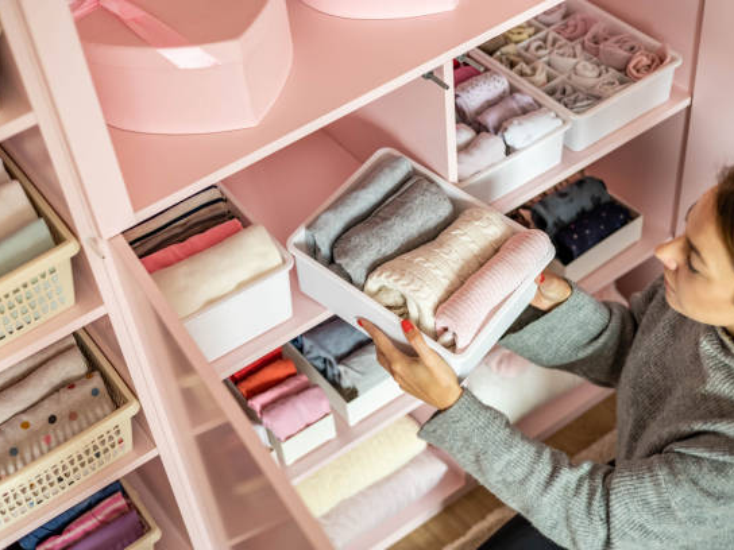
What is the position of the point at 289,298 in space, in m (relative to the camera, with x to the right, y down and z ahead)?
(-0.12, 0.04, 1.42)

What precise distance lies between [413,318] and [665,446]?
400 millimetres

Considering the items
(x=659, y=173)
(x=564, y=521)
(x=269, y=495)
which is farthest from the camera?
(x=659, y=173)

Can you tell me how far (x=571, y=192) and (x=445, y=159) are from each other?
48 centimetres

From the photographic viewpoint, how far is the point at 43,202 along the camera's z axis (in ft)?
4.02

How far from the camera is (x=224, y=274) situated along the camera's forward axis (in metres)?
1.33

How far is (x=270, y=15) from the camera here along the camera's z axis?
46.5 inches

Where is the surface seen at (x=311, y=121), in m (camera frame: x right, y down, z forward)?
(-0.07, -0.20, 1.21)

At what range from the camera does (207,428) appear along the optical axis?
3.50ft

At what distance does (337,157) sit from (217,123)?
0.46m

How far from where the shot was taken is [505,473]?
1388 mm

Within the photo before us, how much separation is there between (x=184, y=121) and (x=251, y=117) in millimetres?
87

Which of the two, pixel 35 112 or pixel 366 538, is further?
pixel 366 538

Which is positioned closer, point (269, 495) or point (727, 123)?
point (269, 495)

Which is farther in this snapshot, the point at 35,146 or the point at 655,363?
the point at 655,363

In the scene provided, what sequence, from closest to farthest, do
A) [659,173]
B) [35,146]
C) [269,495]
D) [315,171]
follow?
[269,495] → [35,146] → [315,171] → [659,173]

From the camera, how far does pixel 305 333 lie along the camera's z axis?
66.3 inches

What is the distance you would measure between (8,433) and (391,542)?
92 cm

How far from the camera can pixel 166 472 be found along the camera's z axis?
1.57 meters

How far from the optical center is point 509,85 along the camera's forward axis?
1.71 meters

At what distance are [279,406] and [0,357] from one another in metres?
0.52

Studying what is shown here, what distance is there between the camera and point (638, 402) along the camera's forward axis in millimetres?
1484

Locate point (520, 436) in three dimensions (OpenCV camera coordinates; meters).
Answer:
(0.23, 0.24, 1.39)
